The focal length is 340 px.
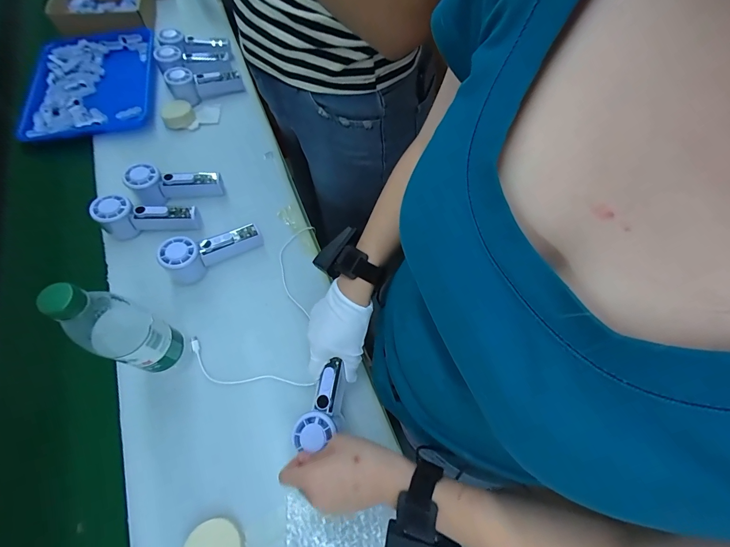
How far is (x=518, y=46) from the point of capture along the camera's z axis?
0.524 feet

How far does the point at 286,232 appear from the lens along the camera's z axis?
1.984 feet

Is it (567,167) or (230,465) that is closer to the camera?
(567,167)

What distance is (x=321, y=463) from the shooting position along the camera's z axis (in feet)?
1.100

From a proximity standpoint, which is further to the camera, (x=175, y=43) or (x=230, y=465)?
(x=175, y=43)

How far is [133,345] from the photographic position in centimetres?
37.9

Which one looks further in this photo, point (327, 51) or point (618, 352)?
point (327, 51)

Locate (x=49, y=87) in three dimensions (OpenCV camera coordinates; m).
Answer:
(-0.704, -0.416, 0.752)

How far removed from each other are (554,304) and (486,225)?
0.048m

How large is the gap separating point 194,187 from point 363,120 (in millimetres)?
341

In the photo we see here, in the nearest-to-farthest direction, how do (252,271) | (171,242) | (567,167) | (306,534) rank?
(567,167) < (306,534) < (171,242) < (252,271)

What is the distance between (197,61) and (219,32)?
0.474m

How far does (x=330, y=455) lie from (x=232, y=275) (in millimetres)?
346

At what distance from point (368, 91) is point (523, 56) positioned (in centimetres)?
32.7

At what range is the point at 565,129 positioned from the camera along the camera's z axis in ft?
0.475

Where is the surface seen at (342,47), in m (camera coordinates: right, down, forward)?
(-0.027, -0.273, 0.407)

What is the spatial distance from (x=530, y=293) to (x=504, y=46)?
0.399 ft

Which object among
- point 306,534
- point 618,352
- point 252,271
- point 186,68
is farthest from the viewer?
point 186,68

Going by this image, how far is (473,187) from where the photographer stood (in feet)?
0.553

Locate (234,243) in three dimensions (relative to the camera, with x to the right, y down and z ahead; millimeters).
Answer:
(-214, -49, 553)

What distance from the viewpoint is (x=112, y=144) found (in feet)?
2.351

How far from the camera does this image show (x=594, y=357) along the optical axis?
0.125m

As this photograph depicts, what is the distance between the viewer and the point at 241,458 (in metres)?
0.441
